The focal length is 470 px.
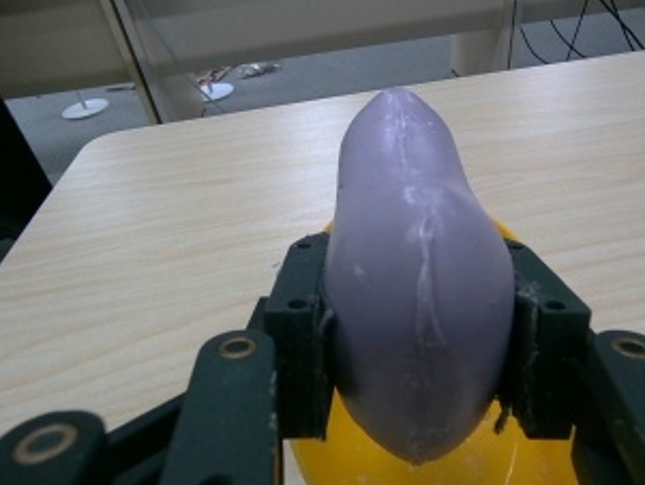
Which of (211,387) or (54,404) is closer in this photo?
(211,387)

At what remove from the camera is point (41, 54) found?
4.986 feet

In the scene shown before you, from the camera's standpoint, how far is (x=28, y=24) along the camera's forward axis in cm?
145.9

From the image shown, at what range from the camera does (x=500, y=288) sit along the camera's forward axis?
0.239 ft

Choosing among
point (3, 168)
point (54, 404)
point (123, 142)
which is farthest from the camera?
point (3, 168)

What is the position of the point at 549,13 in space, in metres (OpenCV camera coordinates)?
(0.769, -0.775, 1.491)

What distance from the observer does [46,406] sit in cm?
18.5

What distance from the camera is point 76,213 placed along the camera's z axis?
30.1 cm

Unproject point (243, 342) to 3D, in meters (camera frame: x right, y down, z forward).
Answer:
(-0.012, 0.015, 0.074)

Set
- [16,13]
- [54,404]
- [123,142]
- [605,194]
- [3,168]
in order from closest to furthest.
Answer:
[54,404]
[605,194]
[123,142]
[3,168]
[16,13]

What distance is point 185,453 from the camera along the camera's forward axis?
52 millimetres

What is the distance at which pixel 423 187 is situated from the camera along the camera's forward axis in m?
0.08

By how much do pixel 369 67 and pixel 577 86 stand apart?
216.2cm

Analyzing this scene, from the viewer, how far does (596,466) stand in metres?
0.06

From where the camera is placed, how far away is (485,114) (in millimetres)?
322

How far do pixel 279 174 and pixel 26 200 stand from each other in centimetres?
130.6

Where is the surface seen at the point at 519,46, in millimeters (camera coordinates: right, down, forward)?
(696, -693, 1568)

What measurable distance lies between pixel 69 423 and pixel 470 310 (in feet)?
0.18

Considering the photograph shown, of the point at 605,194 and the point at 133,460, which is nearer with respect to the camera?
the point at 133,460

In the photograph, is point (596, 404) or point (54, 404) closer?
point (596, 404)

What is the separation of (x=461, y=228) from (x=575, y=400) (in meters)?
0.03

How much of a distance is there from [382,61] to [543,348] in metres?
2.54

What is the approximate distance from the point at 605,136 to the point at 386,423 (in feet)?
0.94
